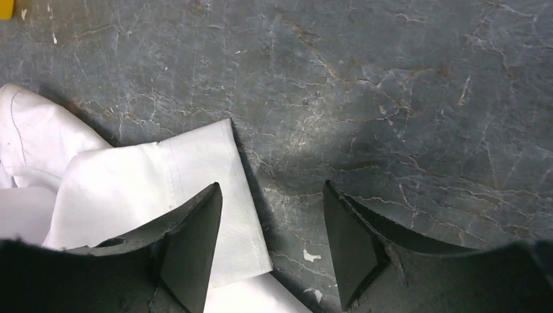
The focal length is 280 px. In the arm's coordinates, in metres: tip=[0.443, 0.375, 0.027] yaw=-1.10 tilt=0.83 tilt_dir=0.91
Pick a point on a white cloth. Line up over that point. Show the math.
White cloth: at (92, 188)
Where the gripper would land: (283, 182)
Gap right in the image ≈ -0.152 m
Gap up in the image ≈ -0.018 m
Image right, in the arm's axes = (cos(yaw), sin(yaw)) = (cos(-1.10), sin(-1.10)) = (0.454, -0.891)
Image up, in the arm's axes = (-sin(yaw), cos(yaw)) = (0.891, 0.454)
Move = gap right * image right + gap up * image up = -0.152 * (0.454, -0.891) + (-0.018) * (0.891, 0.454) = (-0.085, 0.127) m
New position = tip + move = (0.443, 0.375) + (-0.085, 0.127) = (0.358, 0.502) m
Length of the move = sqrt((-0.085)^2 + 0.127^2) = 0.153 m
Lined up already (within 0.02 m)? 0.153 >= 0.02, so no
